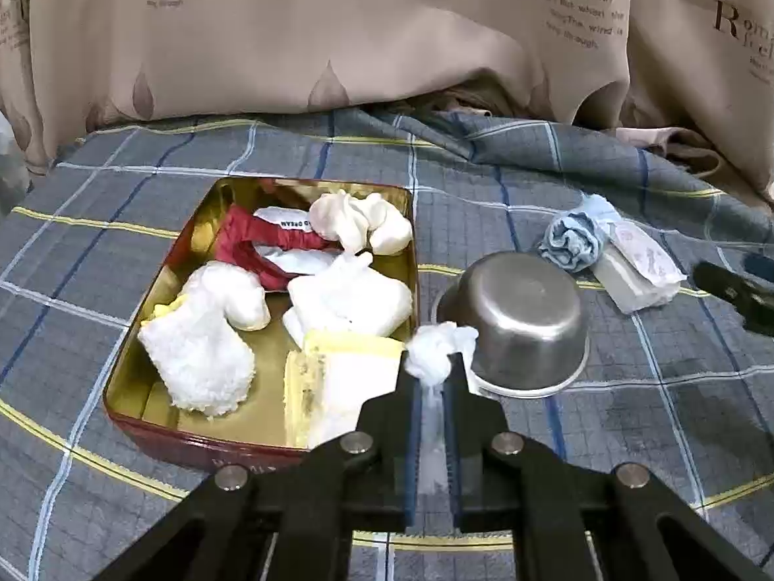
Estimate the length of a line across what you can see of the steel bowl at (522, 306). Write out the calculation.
Physical size ≈ 11.2 cm
Edges: (478, 260), (563, 386)
Apparent size = √((563 - 478)² + (386 - 260)²) = 152 px
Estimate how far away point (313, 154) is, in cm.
45.3
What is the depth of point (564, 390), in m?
0.265
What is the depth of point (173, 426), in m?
0.196
